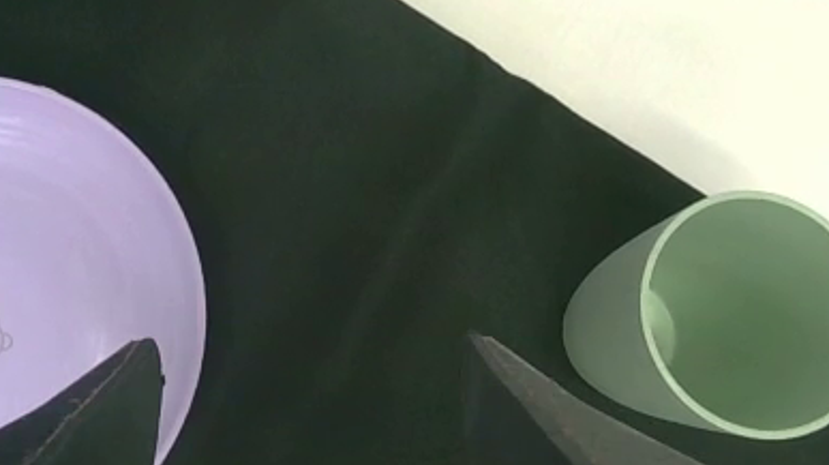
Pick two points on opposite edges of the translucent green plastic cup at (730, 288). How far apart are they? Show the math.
Real size ≈ 7.8 cm
Endpoints: (700, 427), (752, 193)
Size in the image = sqrt((752 - 700)^2 + (427 - 193)^2) = 240 px
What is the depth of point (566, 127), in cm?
37.0
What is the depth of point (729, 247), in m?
0.309
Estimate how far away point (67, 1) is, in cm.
36.8
